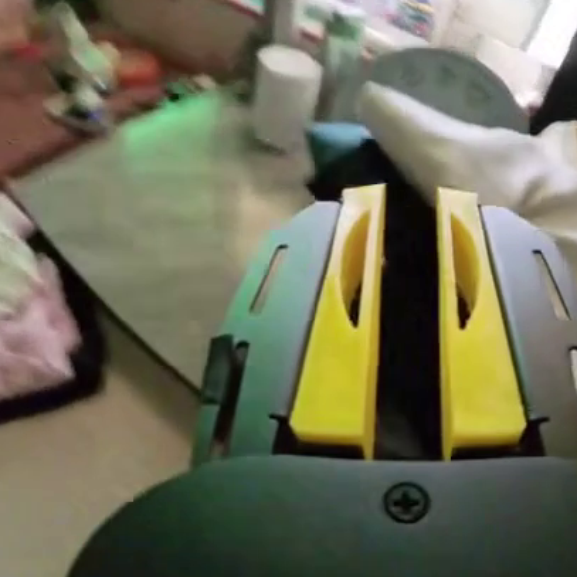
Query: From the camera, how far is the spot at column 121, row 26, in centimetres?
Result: 123.0
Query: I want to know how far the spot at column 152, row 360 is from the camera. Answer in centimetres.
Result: 57.0
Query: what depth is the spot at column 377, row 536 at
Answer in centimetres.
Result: 5.0
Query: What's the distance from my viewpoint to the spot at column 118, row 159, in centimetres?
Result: 69.5
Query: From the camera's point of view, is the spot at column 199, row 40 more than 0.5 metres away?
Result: yep
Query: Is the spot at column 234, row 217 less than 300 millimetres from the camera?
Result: nope
